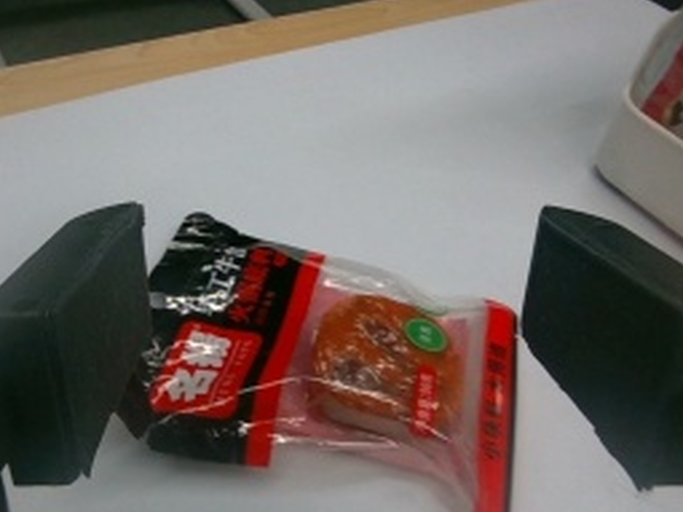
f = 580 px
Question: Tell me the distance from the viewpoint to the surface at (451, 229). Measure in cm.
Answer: 30.9 centimeters

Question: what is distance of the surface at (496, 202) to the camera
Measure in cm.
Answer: 33.2 centimeters

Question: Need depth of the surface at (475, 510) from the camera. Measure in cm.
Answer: 19.5 centimeters

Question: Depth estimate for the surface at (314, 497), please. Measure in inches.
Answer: 7.8 inches

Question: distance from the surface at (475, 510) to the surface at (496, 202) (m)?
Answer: 0.183 meters

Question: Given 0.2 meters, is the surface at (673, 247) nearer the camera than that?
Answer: no

